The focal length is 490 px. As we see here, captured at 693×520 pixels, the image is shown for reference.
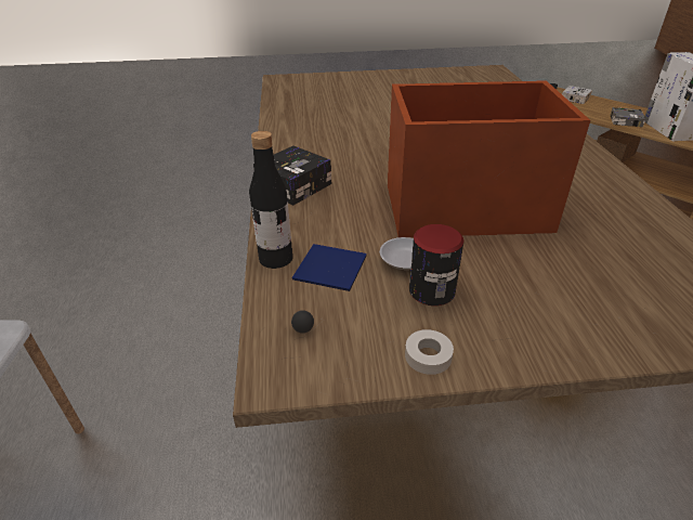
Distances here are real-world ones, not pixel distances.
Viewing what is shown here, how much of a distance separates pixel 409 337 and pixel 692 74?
4.061ft

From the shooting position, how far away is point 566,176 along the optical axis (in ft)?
2.816

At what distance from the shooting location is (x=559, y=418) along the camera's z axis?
1579 millimetres

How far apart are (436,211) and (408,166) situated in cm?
10.8

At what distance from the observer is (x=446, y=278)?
739 mm

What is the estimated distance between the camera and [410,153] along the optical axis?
2.695 feet

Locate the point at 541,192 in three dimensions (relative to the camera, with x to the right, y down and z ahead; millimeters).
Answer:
(347, -120, 876)

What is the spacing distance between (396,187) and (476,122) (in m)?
0.194

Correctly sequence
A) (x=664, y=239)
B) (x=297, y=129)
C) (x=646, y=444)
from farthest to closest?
(x=646, y=444), (x=297, y=129), (x=664, y=239)

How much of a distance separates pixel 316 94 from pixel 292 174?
0.649m

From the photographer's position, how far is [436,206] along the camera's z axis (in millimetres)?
886

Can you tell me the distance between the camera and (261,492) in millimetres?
1398

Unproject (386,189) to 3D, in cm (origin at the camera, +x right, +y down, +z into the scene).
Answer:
(8.6, -15.4, 107.1)

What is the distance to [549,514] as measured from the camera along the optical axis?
1343 mm

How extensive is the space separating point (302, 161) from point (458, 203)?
1.155 feet

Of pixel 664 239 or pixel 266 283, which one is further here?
pixel 664 239

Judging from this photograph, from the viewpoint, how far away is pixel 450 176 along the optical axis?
0.850m

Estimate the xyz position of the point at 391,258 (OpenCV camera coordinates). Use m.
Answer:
(0.079, -0.003, 0.867)

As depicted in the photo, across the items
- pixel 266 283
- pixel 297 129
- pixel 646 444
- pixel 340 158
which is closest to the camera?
pixel 266 283

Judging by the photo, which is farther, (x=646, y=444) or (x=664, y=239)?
(x=646, y=444)

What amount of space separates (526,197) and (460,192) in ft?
0.399

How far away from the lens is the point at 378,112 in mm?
1429
